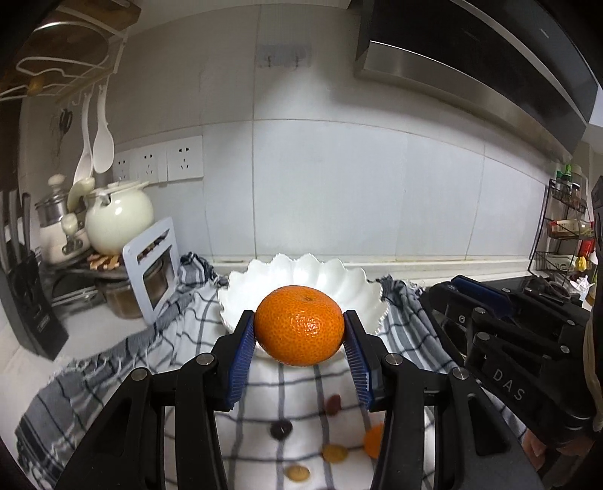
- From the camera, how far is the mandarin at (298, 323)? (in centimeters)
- 9.8 centimeters
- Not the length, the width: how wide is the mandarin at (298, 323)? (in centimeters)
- 4.2 centimeters
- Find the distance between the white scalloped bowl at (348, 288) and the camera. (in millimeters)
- 459 millimeters
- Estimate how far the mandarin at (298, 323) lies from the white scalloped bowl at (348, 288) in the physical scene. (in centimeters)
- 37.7 centimeters
